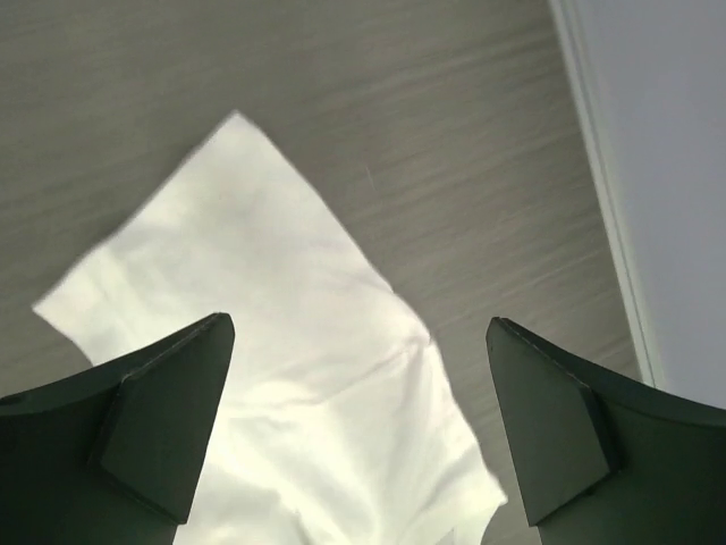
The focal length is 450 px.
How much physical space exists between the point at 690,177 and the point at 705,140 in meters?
0.030

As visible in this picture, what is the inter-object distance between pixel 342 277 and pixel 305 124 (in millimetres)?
107

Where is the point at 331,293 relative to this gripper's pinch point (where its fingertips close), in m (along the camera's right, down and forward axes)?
(-0.020, -0.003, 0.163)

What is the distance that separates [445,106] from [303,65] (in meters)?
0.104

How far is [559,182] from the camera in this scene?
1.153 feet

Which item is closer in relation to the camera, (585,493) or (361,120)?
(585,493)

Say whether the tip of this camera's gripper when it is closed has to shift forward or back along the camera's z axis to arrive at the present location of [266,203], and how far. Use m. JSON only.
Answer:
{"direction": "forward", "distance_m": 0.146}

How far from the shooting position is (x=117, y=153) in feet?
0.887

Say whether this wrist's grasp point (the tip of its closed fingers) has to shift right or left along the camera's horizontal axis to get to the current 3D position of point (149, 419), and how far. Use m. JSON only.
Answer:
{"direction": "left", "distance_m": 0.043}

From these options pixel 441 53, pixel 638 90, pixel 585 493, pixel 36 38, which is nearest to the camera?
pixel 585 493

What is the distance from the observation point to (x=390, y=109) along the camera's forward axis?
311 mm

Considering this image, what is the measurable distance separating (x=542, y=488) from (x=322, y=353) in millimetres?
223

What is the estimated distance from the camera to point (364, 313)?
319mm

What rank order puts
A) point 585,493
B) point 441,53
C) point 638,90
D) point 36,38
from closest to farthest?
point 585,493
point 36,38
point 441,53
point 638,90

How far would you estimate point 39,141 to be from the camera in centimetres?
25.9

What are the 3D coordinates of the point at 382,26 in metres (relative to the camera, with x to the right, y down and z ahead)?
(0.012, -0.169, 0.305)

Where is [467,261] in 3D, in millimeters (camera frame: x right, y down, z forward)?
(78, -8, 337)

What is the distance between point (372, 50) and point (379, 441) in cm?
28.1

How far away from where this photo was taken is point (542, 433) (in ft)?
0.339

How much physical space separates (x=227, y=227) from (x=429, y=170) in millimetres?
147

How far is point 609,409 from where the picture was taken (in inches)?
2.96

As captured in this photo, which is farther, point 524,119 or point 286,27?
point 524,119

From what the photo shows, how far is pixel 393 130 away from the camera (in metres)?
0.313

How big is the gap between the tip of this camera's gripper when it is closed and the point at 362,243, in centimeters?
17.0

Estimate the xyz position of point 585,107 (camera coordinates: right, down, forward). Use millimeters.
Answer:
(176, -131, 351)

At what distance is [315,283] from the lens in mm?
309
